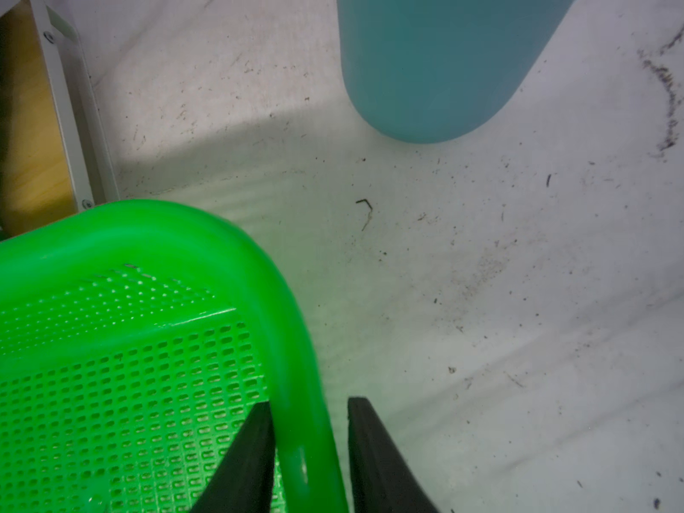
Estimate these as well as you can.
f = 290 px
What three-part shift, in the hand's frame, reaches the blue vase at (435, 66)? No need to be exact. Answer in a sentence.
In the tool frame, the blue vase at (435, 66) is offset from the fingertips by 0.05 metres to the right, 0.10 metres up and 0.07 metres forward.
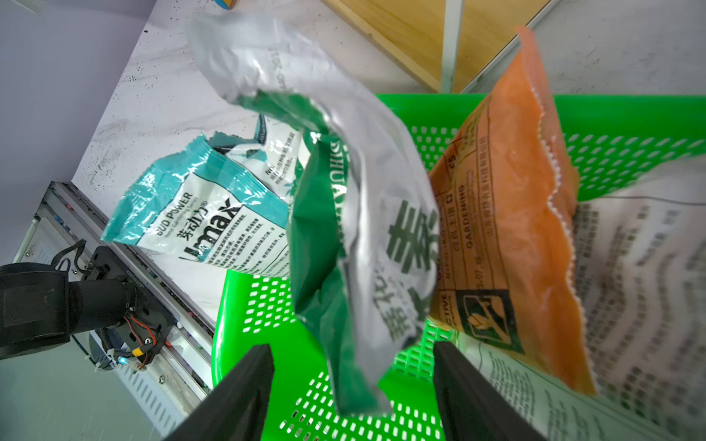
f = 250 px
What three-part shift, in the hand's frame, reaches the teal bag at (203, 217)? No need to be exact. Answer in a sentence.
In the tool frame, the teal bag at (203, 217) is offset from the fingertips by 0.09 metres to the left, 0.02 metres up and 0.07 metres forward.
